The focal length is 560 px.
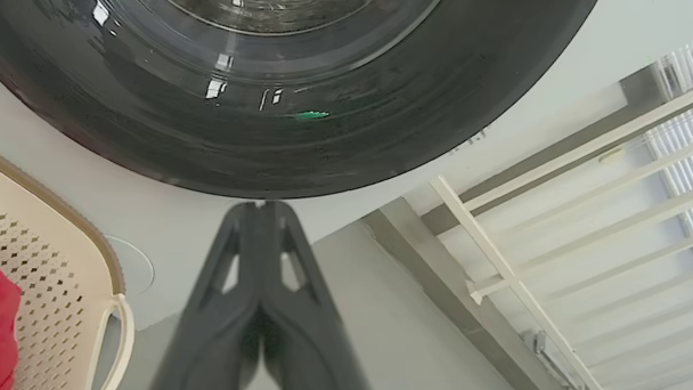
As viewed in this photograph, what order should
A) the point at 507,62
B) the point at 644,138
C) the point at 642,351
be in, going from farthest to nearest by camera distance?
the point at 642,351, the point at 644,138, the point at 507,62

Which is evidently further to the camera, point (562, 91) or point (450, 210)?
point (450, 210)

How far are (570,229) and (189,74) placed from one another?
1.901m

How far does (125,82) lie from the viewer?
422mm

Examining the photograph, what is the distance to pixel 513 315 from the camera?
2.313m

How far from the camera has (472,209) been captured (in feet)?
6.522

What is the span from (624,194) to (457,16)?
179.8 cm

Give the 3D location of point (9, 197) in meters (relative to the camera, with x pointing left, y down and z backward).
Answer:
(0.311, 0.004, -0.482)

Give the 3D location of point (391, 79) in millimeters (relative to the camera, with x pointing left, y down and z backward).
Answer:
(-36, -91, -444)

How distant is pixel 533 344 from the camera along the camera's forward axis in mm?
2398

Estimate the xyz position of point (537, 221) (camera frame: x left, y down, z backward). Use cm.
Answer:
(-67.9, 9.6, -207.9)

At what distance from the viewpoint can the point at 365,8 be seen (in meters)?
0.442

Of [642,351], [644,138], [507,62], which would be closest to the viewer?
[507,62]

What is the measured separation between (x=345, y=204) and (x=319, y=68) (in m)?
0.144

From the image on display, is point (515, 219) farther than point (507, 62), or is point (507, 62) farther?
point (515, 219)

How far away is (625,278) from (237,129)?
2157mm

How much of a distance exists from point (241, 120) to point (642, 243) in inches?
80.27

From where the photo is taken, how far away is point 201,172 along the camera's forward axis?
465mm

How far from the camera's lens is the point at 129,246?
56.8 centimetres

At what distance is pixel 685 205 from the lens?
1.974m

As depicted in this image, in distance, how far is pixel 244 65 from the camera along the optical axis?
0.469 metres

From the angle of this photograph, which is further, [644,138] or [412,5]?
[644,138]

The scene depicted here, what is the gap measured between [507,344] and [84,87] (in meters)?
2.039
